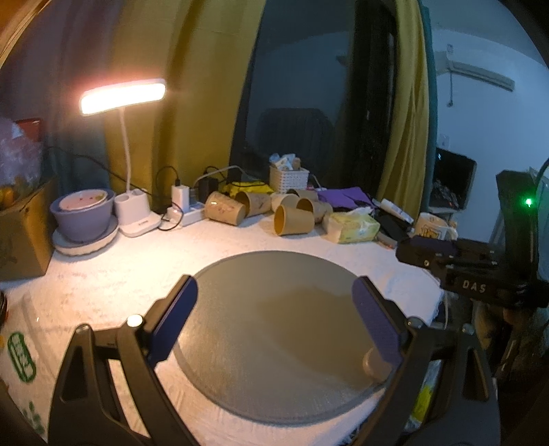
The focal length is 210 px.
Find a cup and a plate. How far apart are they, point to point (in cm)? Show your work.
Cup: pixel (220, 208), depth ≈ 48.3 cm
Plate: pixel (94, 194), depth ≈ 35.1 cm
Difference in the image plane ≈ 28.8 cm
Depth difference = 48.3 - 35.1 = 13.2 cm
Distance = sqrt(difference in the image plane^2 + depth difference^2) = sqrt(28.8^2 + 13.2^2) = 31.7 cm
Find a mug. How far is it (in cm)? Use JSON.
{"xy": [431, 226], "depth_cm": 44.1}
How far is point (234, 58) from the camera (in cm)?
40.8
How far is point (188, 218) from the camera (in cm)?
47.5
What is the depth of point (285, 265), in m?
0.377
